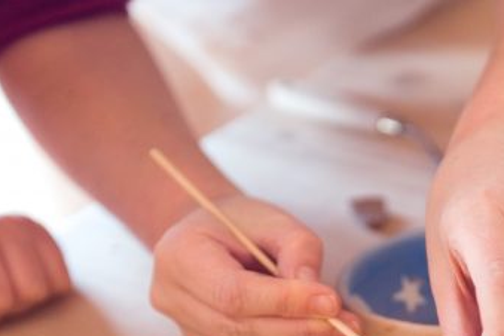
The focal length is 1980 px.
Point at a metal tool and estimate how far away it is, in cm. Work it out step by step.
Position in the image: (348, 115)
Edge pixels: (266, 89), (442, 149)
Size in pixels = sqrt((442 - 266)^2 + (149 - 89)^2) = 186 px
True size: about 10.7 cm
Distance = focal length * true size / size in pixels = 1980 * 10.7 / 186 = 113.9 cm
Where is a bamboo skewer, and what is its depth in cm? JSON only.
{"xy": [274, 272], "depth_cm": 90.1}
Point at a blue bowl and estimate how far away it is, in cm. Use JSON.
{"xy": [397, 309], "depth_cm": 94.7}
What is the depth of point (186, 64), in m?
1.326
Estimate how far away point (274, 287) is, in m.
0.867
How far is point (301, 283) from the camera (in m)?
0.866
